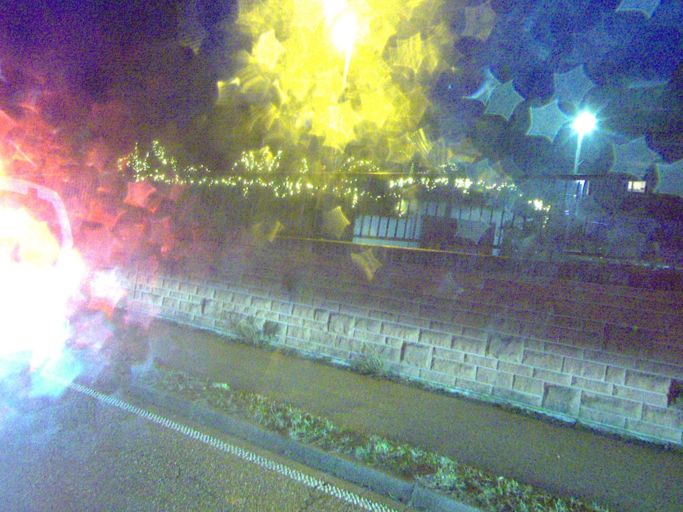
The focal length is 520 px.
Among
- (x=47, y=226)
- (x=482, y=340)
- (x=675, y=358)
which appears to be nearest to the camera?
(x=47, y=226)

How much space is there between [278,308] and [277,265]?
0.63m

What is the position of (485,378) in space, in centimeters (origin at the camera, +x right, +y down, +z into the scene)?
(173, 143, 644)

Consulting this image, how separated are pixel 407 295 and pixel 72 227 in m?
4.24

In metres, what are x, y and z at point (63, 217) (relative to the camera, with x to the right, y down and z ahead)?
(-2.40, -0.32, 4.24)

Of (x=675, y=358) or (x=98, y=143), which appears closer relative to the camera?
(x=675, y=358)

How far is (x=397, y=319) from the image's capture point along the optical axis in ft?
22.9

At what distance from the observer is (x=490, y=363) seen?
640 centimetres

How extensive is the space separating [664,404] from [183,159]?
1968cm

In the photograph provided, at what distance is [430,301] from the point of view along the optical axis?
6824 millimetres

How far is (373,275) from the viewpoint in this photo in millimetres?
7179

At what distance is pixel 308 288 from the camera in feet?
25.0

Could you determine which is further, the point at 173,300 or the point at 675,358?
the point at 173,300

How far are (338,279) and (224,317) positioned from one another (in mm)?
2126

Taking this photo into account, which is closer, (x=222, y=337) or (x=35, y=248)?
(x=35, y=248)

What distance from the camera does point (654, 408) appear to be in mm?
5687

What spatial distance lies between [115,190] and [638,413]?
9.25 metres

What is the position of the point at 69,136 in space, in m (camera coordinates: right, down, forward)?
(-21.24, -8.99, 38.39)

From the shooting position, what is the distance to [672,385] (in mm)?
5638

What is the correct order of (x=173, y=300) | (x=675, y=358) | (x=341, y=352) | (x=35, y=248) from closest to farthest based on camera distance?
(x=35, y=248), (x=675, y=358), (x=341, y=352), (x=173, y=300)

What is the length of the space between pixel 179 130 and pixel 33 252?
18.6 m

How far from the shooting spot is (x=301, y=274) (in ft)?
25.2

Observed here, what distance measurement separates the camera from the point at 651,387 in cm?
571
